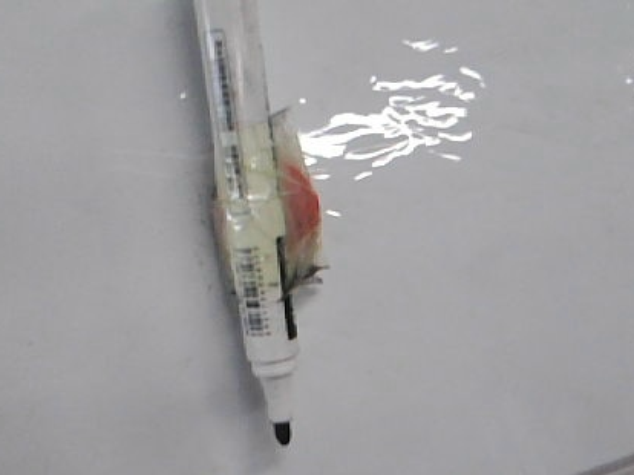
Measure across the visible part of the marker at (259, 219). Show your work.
True size ≈ 1.7 cm
Endpoints: (219, 224), (283, 217)
Size in the image = √((283 − 219)² + (224 − 217)²) = 64 px
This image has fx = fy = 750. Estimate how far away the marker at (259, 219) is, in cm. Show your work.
Distance from the camera = focal length × true size ÷ size in the image = 750 × 1.7 ÷ 64 = 19.9 cm
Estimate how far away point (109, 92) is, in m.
0.202
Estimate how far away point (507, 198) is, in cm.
23.1
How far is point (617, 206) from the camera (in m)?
0.240
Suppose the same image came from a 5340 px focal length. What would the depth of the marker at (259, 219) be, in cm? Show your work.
Distance from the camera = focal length × true size ÷ size in the image = 5340 × 1.7 ÷ 64 = 141.8 cm
